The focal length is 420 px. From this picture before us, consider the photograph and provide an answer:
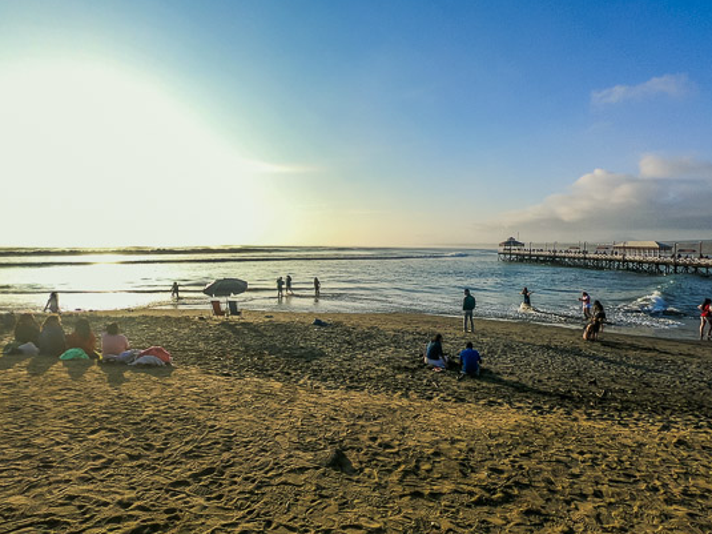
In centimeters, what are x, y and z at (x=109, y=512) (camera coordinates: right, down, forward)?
(-299, 299, 493)

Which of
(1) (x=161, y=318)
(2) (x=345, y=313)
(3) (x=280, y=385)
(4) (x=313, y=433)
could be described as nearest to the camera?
(4) (x=313, y=433)

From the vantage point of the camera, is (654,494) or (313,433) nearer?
(654,494)

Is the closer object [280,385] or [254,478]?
[254,478]

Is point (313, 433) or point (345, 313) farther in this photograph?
point (345, 313)

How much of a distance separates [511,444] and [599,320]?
13071 mm

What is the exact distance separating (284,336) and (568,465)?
1230cm

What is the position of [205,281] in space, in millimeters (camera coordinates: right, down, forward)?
(-18304, 2028, 50440)

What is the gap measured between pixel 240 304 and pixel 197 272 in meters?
38.5

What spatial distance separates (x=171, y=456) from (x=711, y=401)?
496 inches

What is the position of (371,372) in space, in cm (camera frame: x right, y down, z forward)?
(45, 313, 1216)

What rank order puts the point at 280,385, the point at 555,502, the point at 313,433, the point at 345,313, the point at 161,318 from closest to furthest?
the point at 555,502
the point at 313,433
the point at 280,385
the point at 161,318
the point at 345,313

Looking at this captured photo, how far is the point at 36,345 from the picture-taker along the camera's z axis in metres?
12.5

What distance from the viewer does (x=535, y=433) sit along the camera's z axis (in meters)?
8.02

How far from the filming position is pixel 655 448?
758 centimetres

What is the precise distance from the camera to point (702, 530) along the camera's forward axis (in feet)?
17.0

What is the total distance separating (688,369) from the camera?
1388 centimetres

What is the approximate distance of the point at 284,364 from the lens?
42.1 ft

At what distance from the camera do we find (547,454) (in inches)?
280

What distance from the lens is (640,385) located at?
11.9 metres

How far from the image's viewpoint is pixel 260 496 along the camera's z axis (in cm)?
547

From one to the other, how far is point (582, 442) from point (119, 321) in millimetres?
20345

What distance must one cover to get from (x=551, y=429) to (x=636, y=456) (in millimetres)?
1438
